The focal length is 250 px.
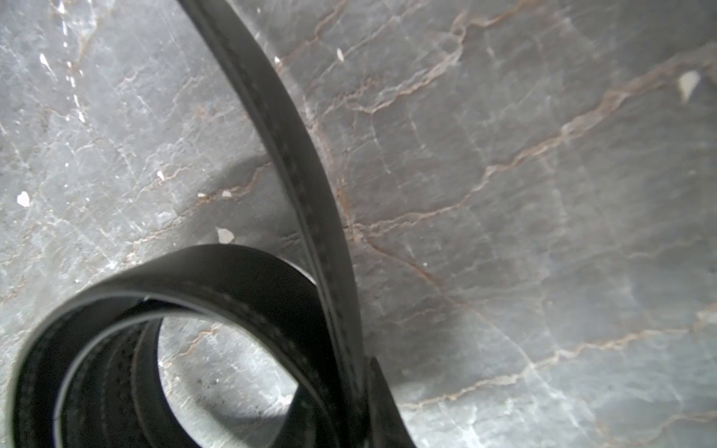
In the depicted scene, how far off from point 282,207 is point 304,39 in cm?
5.7

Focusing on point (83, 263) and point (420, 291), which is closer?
point (420, 291)

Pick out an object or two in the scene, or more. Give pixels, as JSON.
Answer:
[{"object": "coil", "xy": [202, 286]}, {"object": "strap", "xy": [303, 174]}]

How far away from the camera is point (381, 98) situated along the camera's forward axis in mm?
87

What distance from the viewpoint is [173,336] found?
124 mm

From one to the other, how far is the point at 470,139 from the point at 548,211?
3.4 cm

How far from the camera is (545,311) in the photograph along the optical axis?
90mm

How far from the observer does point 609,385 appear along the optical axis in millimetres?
90

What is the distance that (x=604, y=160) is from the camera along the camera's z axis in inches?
3.07

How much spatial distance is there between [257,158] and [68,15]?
96 millimetres

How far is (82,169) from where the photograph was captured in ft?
0.38

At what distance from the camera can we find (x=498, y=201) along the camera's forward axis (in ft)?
0.28

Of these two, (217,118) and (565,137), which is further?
(217,118)

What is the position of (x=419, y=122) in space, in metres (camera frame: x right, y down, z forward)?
(0.025, -0.032, 0.086)

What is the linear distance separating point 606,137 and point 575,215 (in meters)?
0.02

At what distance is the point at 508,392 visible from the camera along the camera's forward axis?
98 millimetres

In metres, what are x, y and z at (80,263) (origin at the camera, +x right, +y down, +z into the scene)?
(-0.135, 0.018, 0.127)
